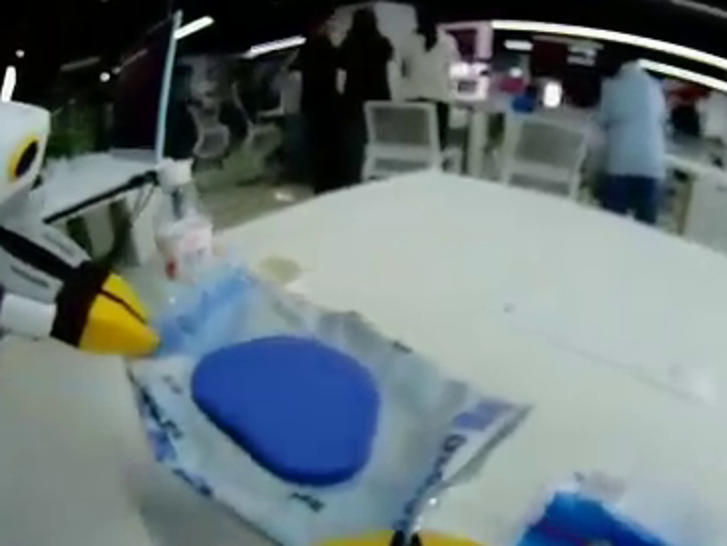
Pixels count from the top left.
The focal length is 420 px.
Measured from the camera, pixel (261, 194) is 3.844 m away.
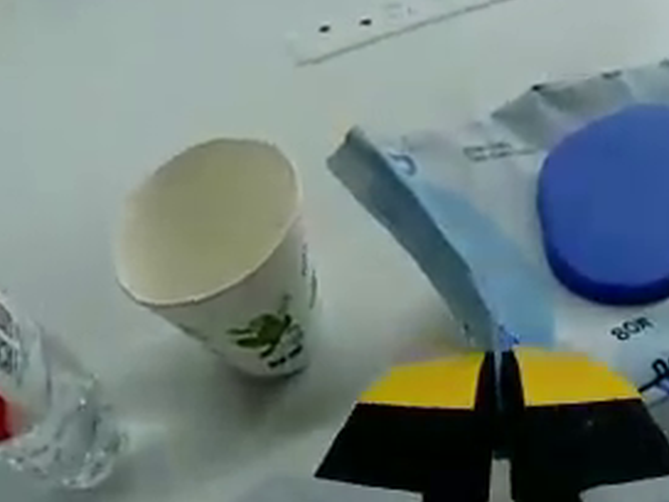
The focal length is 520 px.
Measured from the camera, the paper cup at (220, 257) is 0.199 m away.
